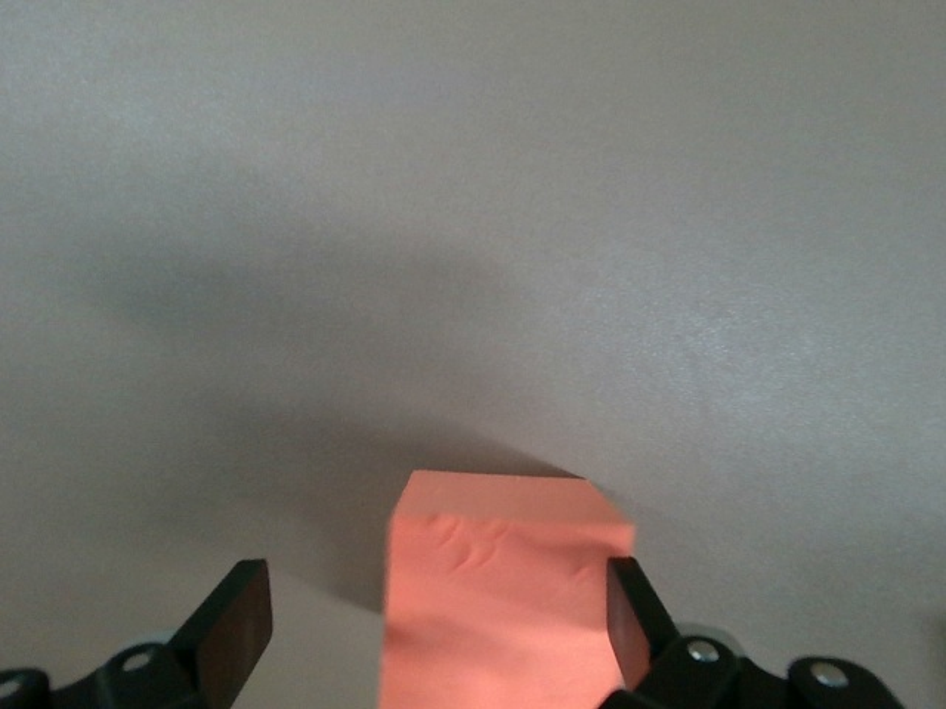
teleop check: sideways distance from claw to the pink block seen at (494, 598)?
Right by 1.5 centimeters
